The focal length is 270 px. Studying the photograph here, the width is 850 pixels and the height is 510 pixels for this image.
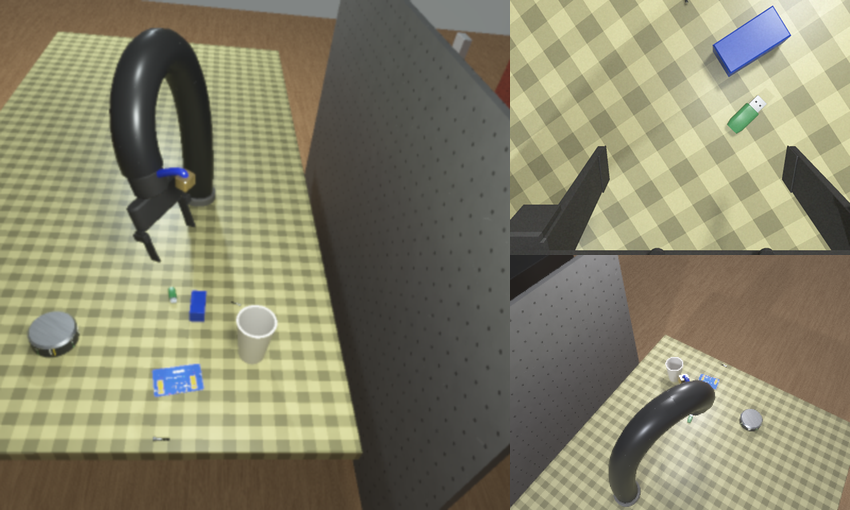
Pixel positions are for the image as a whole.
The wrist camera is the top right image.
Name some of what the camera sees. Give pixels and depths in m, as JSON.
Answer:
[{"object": "block", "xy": [751, 41], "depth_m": 0.226}, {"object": "USB stick", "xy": [745, 115], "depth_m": 0.252}]

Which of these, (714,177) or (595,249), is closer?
(714,177)

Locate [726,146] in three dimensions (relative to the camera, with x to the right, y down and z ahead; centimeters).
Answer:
(4.6, 1.9, 26.6)

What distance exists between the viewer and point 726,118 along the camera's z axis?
0.866ft

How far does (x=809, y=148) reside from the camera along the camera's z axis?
0.26 meters

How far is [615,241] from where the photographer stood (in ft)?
0.95

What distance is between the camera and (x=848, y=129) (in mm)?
251

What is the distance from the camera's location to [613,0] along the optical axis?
26.8cm

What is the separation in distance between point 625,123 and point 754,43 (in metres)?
0.15

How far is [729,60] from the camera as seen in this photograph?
0.23 metres

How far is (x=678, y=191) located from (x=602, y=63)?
155mm

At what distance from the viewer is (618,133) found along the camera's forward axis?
280 mm

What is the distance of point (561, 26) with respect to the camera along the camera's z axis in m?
0.28

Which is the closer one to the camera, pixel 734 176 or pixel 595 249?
pixel 734 176

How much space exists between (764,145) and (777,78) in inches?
2.56

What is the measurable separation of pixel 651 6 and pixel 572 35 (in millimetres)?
88

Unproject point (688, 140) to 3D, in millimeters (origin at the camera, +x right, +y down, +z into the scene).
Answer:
(9, 13, 271)
